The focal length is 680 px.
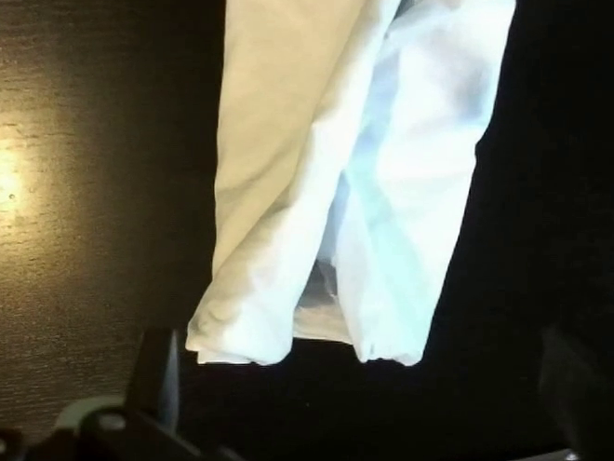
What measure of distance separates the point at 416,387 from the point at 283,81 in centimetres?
22.0

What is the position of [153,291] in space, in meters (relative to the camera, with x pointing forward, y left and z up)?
(0.442, 0.102, -0.040)

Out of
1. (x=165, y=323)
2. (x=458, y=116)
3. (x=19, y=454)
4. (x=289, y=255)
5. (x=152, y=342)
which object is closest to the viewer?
(x=19, y=454)

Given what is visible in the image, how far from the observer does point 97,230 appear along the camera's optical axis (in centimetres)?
43.2

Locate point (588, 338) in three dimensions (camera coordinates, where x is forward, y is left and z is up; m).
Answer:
(0.464, -0.182, -0.071)

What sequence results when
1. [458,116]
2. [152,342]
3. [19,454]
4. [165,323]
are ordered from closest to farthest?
[19,454] < [152,342] < [458,116] < [165,323]

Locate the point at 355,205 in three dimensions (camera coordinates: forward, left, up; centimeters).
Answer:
(40.7, -2.8, 1.4)

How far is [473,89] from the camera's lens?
393 mm

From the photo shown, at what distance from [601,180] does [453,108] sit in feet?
0.369

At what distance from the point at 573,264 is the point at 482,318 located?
0.065m

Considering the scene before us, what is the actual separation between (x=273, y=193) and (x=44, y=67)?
6.28 inches

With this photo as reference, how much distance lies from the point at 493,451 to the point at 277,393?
154 millimetres

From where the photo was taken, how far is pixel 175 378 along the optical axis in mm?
145

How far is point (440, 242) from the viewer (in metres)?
0.415

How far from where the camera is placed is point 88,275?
43.8 cm

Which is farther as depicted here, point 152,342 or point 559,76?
point 559,76

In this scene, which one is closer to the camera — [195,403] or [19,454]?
[19,454]

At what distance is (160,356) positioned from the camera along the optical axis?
0.138 meters

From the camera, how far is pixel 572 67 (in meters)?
0.428

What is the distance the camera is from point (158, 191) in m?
0.428

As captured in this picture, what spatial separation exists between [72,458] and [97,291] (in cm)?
34.8

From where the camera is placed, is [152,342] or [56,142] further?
[56,142]

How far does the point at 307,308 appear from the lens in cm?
42.9
